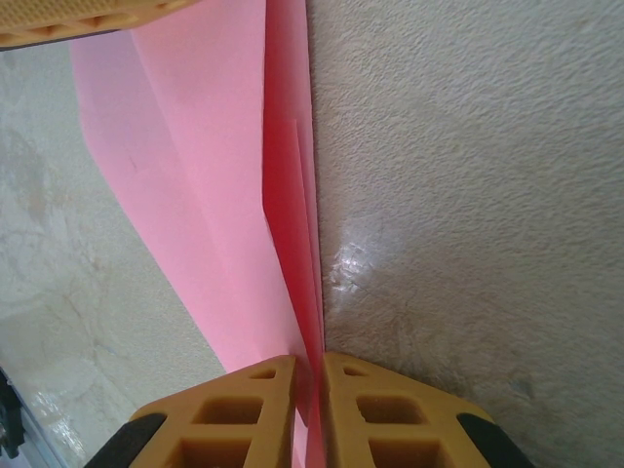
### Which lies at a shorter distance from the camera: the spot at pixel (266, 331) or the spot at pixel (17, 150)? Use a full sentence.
Between the spot at pixel (266, 331) and the spot at pixel (17, 150), the one that comes first in depth is the spot at pixel (266, 331).

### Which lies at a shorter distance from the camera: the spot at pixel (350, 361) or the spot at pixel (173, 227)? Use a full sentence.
Between the spot at pixel (350, 361) and the spot at pixel (173, 227), the one that comes first in depth is the spot at pixel (350, 361).

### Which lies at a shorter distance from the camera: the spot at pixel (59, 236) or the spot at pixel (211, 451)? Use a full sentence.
Between the spot at pixel (59, 236) and the spot at pixel (211, 451), the one that comes first in depth is the spot at pixel (211, 451).

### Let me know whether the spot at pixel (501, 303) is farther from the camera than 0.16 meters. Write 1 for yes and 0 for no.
0

